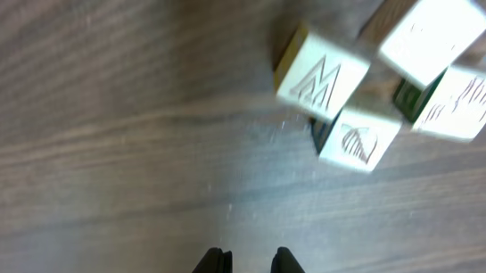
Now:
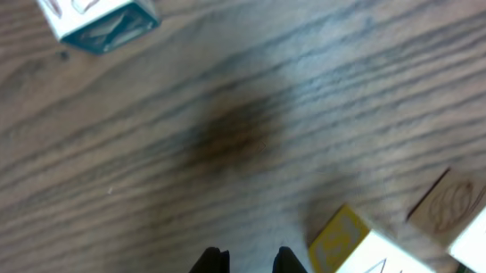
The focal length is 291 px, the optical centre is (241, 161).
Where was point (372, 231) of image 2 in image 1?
[310, 32]
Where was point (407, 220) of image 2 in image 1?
[360, 36]
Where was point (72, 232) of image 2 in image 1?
[70, 64]
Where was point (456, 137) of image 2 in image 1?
out of view
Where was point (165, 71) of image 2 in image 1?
out of view
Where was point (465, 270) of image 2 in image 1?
[405, 82]
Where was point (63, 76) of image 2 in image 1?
out of view
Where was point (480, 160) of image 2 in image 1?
out of view
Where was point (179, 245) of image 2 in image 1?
[162, 71]
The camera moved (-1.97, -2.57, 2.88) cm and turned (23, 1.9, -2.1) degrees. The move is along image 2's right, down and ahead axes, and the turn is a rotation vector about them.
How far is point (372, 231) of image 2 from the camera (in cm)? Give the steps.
Same point in image 1: (310, 32)
Lens distortion: small
Without the rotation = (310, 32) rotated by (-23, -1.9, 2.1) degrees = (297, 159)
Shift in x = 297 - 372 = -75 px
Pixels from centre = 297 - 241 = 56 px
Depth = (focal length * move right - pixels from centre * move ahead) / shift = (291 * (-1.97) - 56 * 2.88) / (-75) = (-573.27 - 161.28) / (-75) = -734.55 / (-75) = 9.8 cm
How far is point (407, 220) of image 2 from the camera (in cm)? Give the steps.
Same point in image 1: (360, 36)
Lens distortion: small
Without the rotation = (360, 36) rotated by (-23, -1.9, 2.1) degrees = (342, 164)
Shift in x = 342 - 407 = -65 px
Pixels from centre = 342 - 241 = 101 px
Depth = (focal length * move right - pixels from centre * move ahead) / shift = (291 * (-1.97) - 101 * 2.88) / (-65) = (-573.27 - 290.88) / (-65) = -864.15 / (-65) = 13.3 cm
